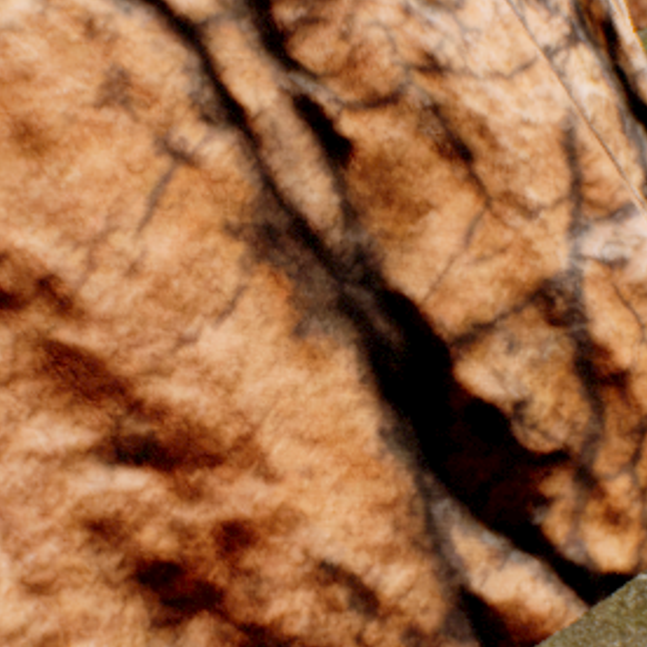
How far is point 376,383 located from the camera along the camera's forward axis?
5.76 m

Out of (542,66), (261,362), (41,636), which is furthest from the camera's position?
(542,66)

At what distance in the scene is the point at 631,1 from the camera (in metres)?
17.4

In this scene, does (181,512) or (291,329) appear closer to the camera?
(181,512)

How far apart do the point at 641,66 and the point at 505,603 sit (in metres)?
5.79

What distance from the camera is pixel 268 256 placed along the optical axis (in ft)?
18.4

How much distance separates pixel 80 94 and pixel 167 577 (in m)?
3.45

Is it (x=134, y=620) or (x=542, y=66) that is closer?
(x=134, y=620)

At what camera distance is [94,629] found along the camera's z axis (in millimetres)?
4922

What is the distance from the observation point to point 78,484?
5071mm

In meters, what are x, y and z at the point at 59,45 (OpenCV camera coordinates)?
(-1.87, -1.95, 5.42)

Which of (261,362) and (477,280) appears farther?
(477,280)

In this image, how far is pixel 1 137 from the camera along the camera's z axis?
516 centimetres

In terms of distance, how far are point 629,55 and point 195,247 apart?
5.43m

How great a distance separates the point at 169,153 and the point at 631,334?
4.16 metres

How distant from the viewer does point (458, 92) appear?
6.37m

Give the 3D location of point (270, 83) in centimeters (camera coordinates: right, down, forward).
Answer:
(-41, -181, 587)

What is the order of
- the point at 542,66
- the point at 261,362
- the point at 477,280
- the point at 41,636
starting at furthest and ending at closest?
the point at 542,66
the point at 477,280
the point at 261,362
the point at 41,636

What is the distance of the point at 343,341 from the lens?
572 centimetres

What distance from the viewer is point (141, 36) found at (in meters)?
5.65

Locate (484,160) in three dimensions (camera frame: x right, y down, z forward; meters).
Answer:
(1.31, -1.31, 6.30)

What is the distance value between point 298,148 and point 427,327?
1690mm

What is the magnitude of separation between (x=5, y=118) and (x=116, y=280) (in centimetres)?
131
